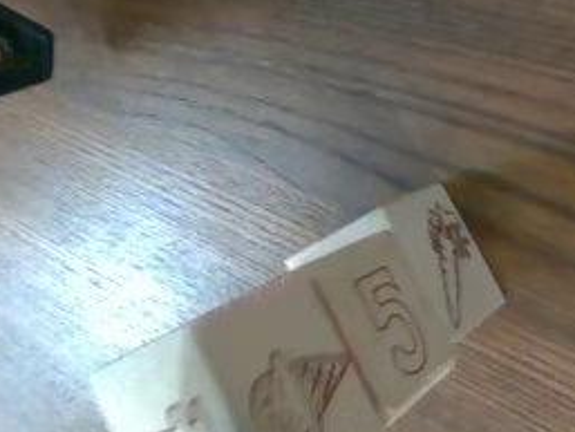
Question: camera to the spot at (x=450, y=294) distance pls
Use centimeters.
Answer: about 15.5 centimeters

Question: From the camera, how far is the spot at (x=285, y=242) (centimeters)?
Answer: about 20.2 centimeters

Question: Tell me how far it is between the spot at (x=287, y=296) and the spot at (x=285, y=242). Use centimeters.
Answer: about 8.6 centimeters

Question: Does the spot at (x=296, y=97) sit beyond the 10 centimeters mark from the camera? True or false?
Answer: true

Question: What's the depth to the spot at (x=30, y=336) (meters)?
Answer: about 0.279 meters

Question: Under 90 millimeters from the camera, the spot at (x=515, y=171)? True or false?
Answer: false

